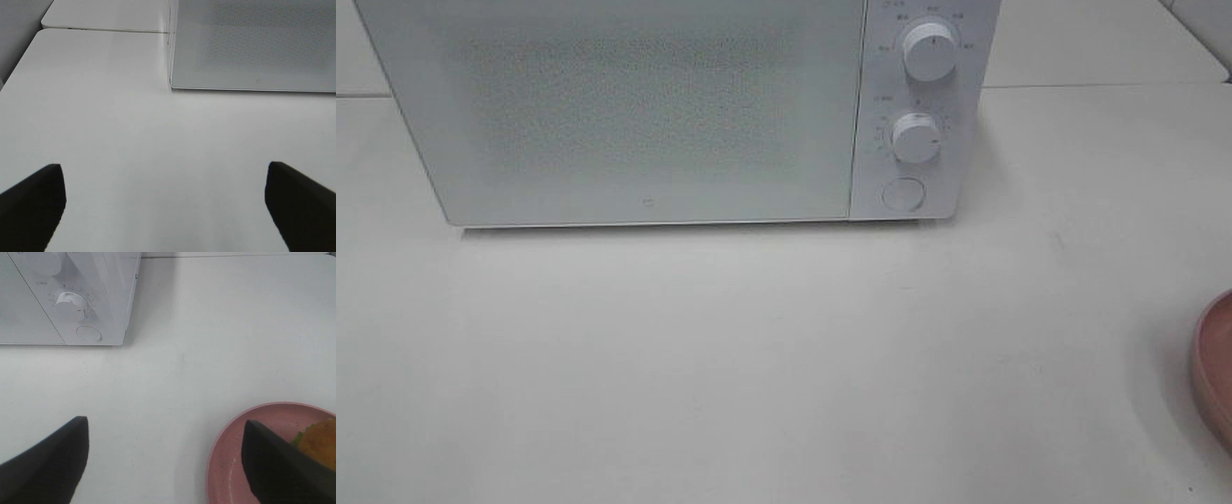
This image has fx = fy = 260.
If I'm looking through this camera, how far away is the pink plate at column 227, row 461 (cm)? Round it.
=> 32 centimetres
How far does the pink plate at column 227, row 461 sit from the spot at pixel column 261, row 382 (cm)? Round it.
=> 13 centimetres
does the camera sit more than 20 centimetres from the spot at pixel column 160, row 352
Return a boolean.
=> True
